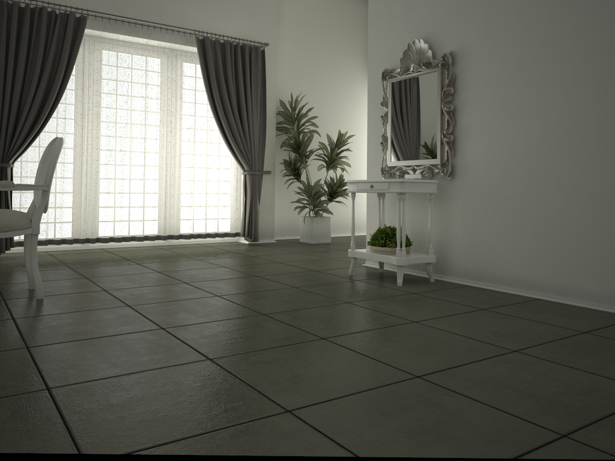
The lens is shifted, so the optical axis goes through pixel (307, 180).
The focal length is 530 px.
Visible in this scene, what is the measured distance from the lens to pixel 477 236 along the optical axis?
4.03 metres

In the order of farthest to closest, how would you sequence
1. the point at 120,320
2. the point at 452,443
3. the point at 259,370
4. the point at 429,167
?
the point at 429,167 > the point at 120,320 > the point at 259,370 > the point at 452,443

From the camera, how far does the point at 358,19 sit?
8575 mm

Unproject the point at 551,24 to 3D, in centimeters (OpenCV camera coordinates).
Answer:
(164, -105, 357)

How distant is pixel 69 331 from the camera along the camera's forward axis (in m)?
2.62

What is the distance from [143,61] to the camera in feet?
20.5

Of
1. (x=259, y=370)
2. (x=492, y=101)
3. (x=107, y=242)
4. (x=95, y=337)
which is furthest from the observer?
(x=107, y=242)

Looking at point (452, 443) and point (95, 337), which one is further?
point (95, 337)

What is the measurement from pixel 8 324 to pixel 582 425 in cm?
265

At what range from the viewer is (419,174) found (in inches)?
176

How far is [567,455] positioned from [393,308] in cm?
180

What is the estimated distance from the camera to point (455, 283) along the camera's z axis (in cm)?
415

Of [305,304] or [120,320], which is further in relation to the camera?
[305,304]

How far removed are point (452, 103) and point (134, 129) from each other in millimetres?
3714

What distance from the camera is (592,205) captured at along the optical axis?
3314 mm

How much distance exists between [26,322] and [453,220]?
303cm

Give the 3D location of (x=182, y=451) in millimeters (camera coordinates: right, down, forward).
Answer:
(-339, 734, 1437)

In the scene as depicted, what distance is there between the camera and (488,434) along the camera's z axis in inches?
61.3

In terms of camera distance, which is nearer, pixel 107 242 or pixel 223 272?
pixel 223 272

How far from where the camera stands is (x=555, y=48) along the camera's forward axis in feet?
11.6

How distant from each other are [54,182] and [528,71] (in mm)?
4816

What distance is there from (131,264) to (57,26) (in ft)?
8.71

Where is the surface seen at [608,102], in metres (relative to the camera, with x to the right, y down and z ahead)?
(1.84, -0.48, 3.25)
